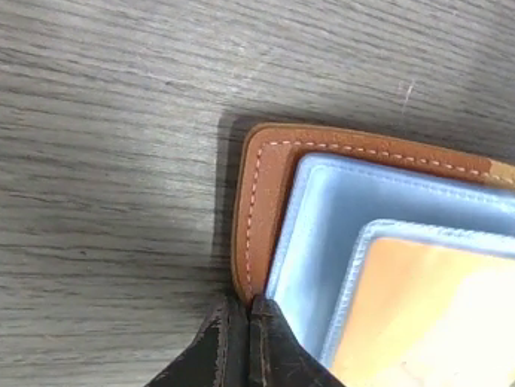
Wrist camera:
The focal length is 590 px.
Turn the picture upside down. Is the leather near (x=276, y=146) now to the left or right of the tan credit card near (x=444, y=319)? Answer: Right.
Which way, left or right in the camera view, would the tan credit card near (x=444, y=319) need to slide to close the horizontal gap with the leather near (x=276, y=146)? Answer: Left.
